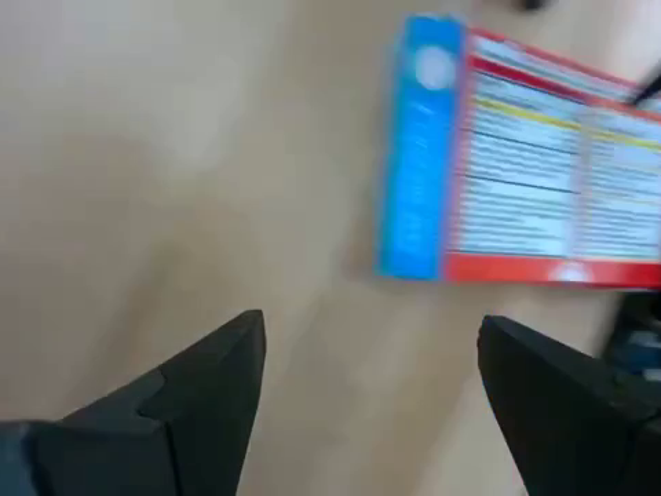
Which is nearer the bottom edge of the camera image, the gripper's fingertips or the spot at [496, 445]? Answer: the spot at [496, 445]
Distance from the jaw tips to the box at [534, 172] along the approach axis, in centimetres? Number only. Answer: 7.5
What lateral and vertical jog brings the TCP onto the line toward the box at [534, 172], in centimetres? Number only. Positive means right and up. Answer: (6.8, 2.6)
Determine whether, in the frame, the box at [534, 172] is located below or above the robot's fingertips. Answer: above
